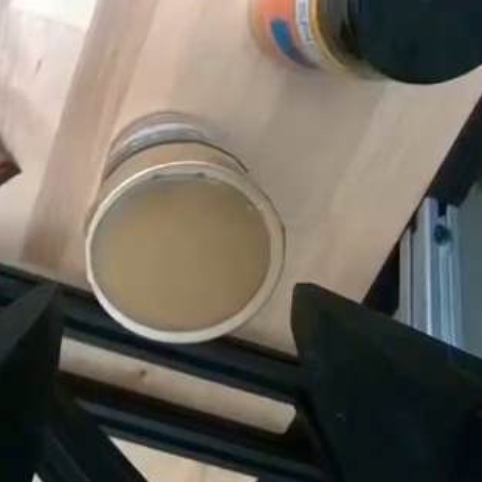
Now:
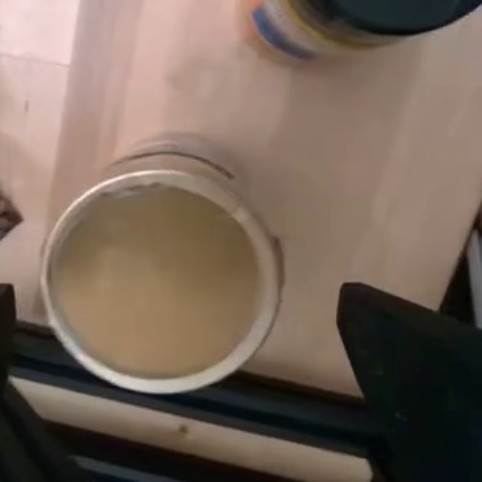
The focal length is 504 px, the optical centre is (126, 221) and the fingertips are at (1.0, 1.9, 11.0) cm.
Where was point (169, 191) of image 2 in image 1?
[211, 181]
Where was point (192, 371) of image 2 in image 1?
[197, 328]
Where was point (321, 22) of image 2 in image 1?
[345, 55]
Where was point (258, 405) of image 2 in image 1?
[212, 356]
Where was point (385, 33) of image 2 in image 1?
[397, 81]
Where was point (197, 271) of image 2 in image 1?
[219, 249]
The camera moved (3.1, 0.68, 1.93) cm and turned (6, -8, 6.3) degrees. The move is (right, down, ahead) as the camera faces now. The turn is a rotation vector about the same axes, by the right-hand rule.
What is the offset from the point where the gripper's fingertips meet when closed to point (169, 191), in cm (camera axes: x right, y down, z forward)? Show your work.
Match in image 1: (211, 181)
Lens distortion: small
With the camera's turn undone = (211, 181) rotated by (-6, 8, -6.3) degrees = (283, 220)
Shift in x = 283 − 169 = 114 px
Pixels from centre = 283 − 126 = 157 px
Depth = (focal length × move right − pixels from centre × move ahead) ÷ shift = (504 × 3.1 − 157 × 1.93) ÷ 114 = (1562.4 − 303.01) ÷ 114 = 1259.39 ÷ 114 = 11.0 cm
Right of the camera = (x − centre x) × depth ÷ focal length = (169 − 126) × 11.0 ÷ 504 = 0.9 cm
Down from the camera = (y − centre y) × depth ÷ focal length = (191 − 221) × 11.0 ÷ 504 = -0.7 cm
From the fingertips = (right, down, depth) − fingertips = (0.9, -0.7, 11.0) − (1.0, 1.9, 11.0) = (-0.1, -2.6, 0.0) cm
Would closing now pinch that exact spot? no
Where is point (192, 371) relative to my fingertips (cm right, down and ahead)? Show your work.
Match in image 1: (197, 328)
Lens distortion: small
With the camera's turn undone = (197, 328) rotated by (-6, 8, -6.3) degrees = (289, 376)
Shift in x = 289 − 192 = 97 px
Pixels from centre = 289 − 126 = 163 px
Depth = (focal length × move right − pixels from centre × move ahead) ÷ shift = (504 × 3.1 − 163 × 1.93) ÷ 97 = (1562.4 − 314.59) ÷ 97 = 1247.81 ÷ 97 = 12.9 cm
Right of the camera = (x − centre x) × depth ÷ focal length = (192 − 126) × 12.9 ÷ 504 = 1.7 cm
Down from the camera = (y − centre y) × depth ÷ focal length = (371 − 221) × 12.9 ÷ 504 = 3.8 cm
From the fingertips = (right, down, depth) − fingertips = (1.7, 3.8, 12.9) − (1.0, 1.9, 11.0) = (0.7, 1.9, 1.9) cm
Would closing now pinch that exact spot? no
